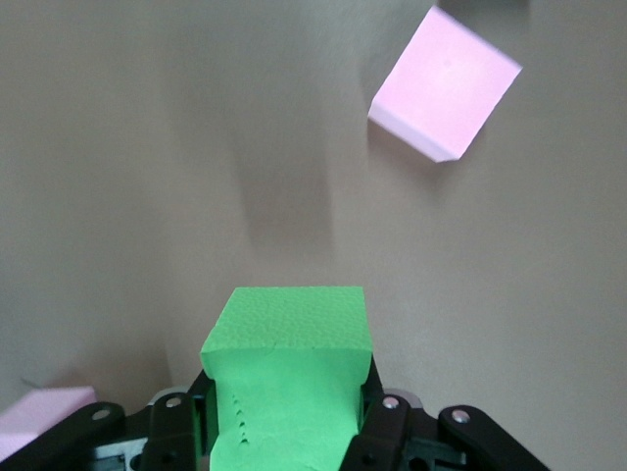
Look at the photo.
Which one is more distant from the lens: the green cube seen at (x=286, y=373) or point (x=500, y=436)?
I think the green cube seen at (x=286, y=373).

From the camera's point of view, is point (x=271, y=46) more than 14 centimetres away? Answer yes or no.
yes

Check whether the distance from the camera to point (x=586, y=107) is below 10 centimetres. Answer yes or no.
no

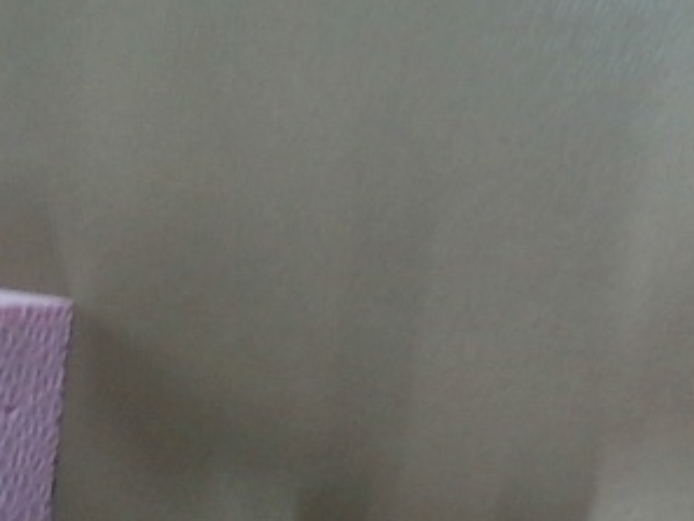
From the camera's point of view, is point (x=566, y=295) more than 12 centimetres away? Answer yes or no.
yes

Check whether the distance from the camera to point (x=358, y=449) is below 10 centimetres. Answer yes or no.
no

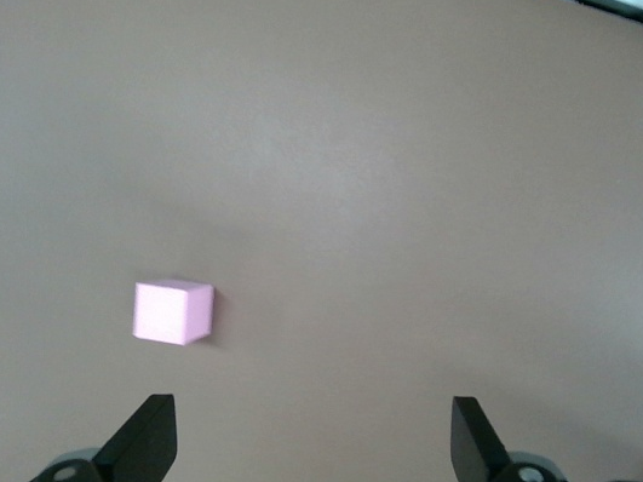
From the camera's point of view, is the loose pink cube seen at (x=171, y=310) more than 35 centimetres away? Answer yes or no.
yes

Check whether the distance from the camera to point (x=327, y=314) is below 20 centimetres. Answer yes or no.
no

